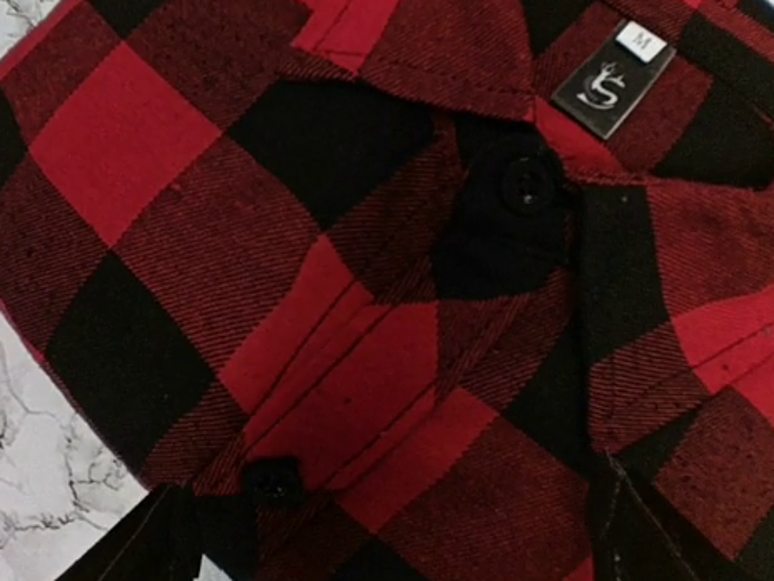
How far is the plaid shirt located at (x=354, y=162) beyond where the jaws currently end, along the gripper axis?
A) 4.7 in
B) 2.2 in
B) 2.2 in

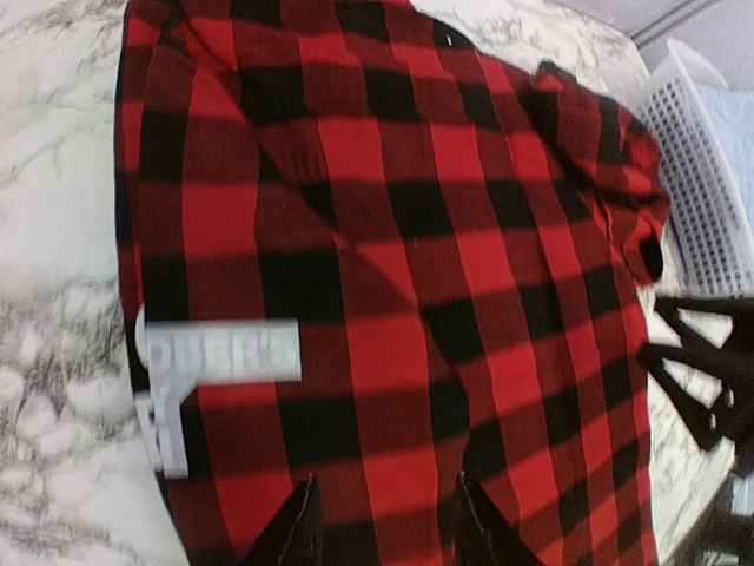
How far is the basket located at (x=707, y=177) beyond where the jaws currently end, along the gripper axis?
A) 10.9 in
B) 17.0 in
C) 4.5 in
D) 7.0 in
A) 10.9 in

